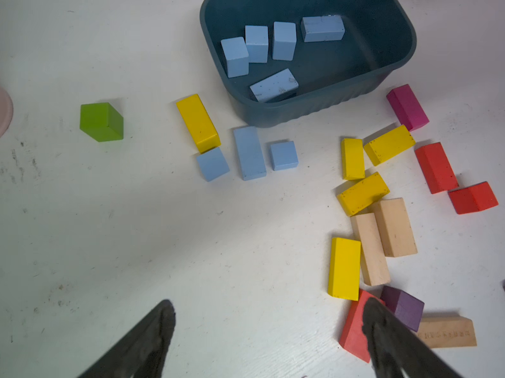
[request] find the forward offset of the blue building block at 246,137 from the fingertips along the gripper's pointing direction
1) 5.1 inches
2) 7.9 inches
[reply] 2)
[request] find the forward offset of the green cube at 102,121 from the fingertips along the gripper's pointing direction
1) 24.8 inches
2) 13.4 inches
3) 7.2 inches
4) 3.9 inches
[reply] 3)
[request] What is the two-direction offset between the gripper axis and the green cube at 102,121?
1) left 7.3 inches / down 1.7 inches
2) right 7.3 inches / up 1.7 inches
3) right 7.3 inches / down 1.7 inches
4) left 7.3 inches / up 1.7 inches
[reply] 4)
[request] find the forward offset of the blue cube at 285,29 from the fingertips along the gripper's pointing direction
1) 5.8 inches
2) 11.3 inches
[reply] 2)
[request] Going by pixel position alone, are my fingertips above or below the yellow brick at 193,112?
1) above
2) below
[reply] 2)
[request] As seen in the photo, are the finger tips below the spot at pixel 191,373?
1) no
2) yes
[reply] 1)
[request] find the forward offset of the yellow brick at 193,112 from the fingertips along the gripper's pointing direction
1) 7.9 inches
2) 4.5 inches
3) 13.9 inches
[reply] 1)
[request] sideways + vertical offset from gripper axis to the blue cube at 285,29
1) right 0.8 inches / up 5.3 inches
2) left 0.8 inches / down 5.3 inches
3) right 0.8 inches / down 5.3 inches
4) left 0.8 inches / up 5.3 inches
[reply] 1)
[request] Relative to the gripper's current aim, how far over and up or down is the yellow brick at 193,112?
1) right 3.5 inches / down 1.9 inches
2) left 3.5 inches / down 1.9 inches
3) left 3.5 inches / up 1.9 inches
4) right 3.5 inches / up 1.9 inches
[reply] 3)
